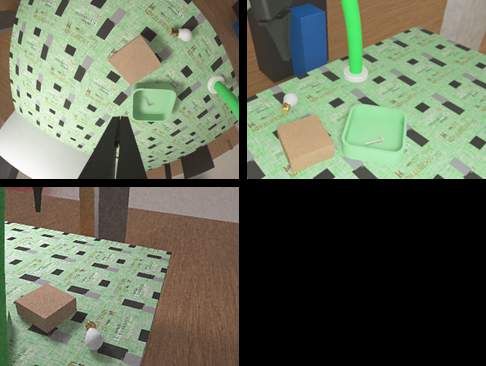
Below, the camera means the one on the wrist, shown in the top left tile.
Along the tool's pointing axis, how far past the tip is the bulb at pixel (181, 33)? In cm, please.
Still 23.1 centimeters.
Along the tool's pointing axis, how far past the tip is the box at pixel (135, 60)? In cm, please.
Still 23.2 centimeters.
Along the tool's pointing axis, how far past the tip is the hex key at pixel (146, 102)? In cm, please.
Still 29.0 centimeters.
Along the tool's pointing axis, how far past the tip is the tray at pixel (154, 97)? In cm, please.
Still 29.2 centimeters.
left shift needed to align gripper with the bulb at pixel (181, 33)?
no
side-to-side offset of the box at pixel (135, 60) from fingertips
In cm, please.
It comes to 2.4 centimeters to the right.
